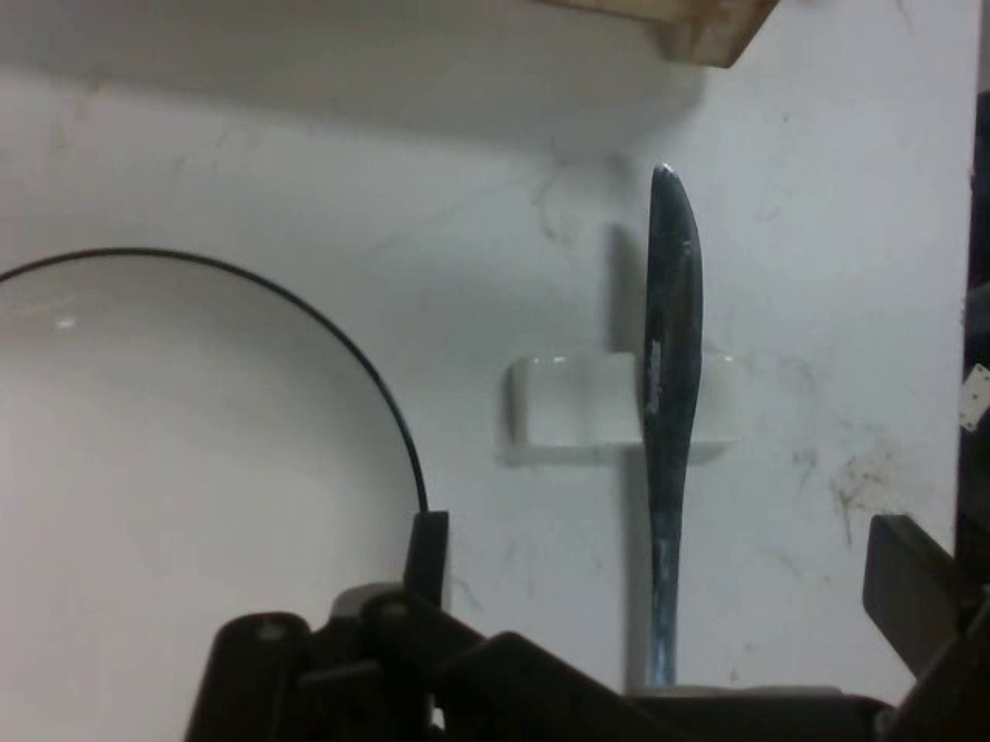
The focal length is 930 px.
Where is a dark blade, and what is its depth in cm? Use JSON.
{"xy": [672, 348], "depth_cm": 31.1}
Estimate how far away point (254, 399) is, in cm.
31.9
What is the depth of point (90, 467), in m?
0.311
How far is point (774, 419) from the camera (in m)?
0.333
